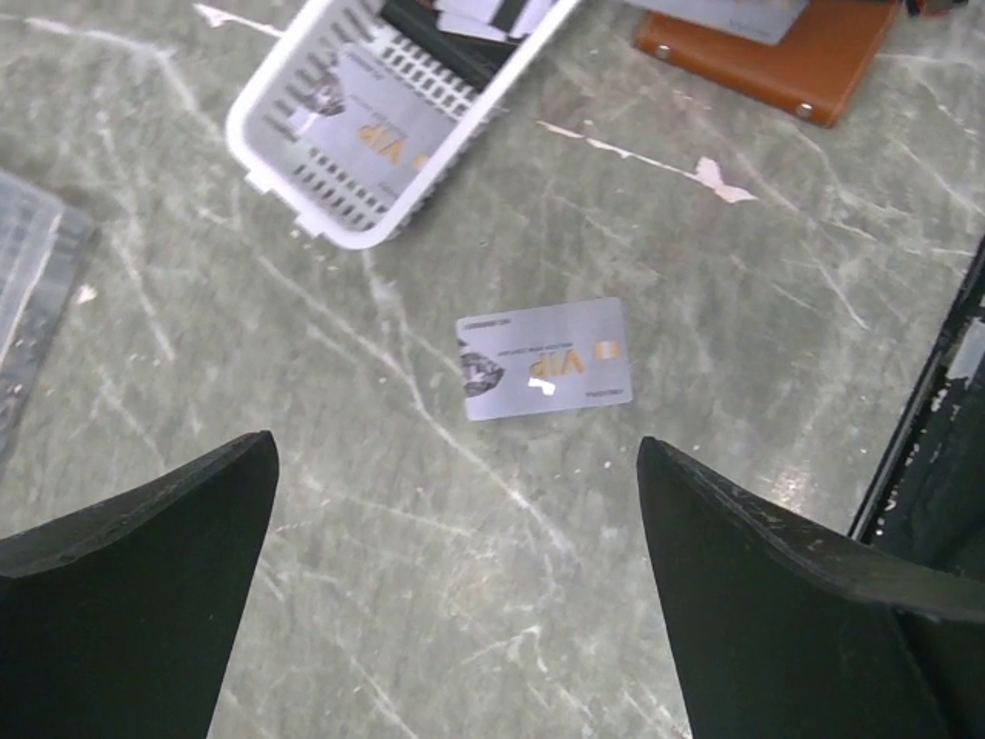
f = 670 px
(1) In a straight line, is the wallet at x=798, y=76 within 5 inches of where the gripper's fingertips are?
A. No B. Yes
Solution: A. No
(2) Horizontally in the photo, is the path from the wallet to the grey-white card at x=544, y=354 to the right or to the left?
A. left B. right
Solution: A. left
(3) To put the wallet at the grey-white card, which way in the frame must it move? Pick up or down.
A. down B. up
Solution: A. down
